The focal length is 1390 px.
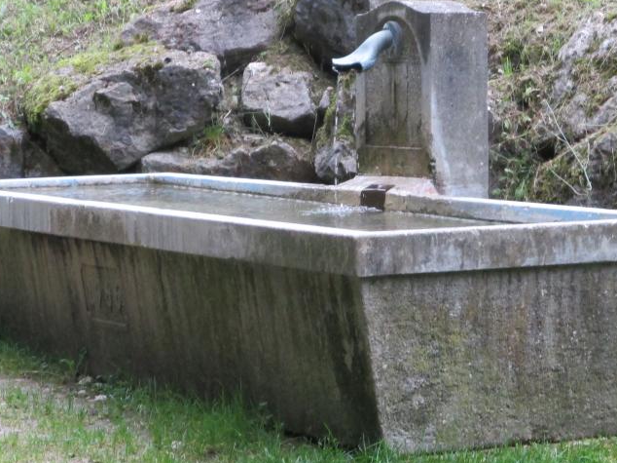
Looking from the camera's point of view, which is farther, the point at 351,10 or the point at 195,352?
the point at 351,10

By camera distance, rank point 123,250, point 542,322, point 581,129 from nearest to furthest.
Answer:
point 542,322 < point 123,250 < point 581,129

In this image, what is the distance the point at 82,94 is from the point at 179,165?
1004 mm

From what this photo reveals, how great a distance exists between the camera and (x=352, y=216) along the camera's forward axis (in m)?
7.00

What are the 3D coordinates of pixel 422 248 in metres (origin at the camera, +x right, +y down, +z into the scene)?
(0.41, 0.06, 5.00)

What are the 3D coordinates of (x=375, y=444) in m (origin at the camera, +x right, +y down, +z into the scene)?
(0.24, 0.78, 5.17)

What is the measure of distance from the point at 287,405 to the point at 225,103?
17.8 ft

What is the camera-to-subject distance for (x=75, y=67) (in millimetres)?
11179

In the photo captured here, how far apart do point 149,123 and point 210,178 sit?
81.3 inches

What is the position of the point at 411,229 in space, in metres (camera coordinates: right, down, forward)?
(0.43, -0.01, 5.77)

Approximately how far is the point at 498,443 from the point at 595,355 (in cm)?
52

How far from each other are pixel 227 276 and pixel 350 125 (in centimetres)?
426

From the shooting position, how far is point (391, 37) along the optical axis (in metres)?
7.32

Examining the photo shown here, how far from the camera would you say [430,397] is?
17.0ft

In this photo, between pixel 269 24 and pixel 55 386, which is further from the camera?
pixel 269 24

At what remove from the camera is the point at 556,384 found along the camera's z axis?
5.36m

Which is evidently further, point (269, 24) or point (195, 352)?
point (269, 24)

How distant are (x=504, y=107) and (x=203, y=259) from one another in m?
4.20

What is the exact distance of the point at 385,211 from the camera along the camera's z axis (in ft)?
23.5

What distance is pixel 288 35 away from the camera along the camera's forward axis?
36.3ft

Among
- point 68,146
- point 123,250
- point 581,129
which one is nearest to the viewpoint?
point 123,250

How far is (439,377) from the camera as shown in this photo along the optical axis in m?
5.17

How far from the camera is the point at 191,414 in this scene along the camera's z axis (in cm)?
593
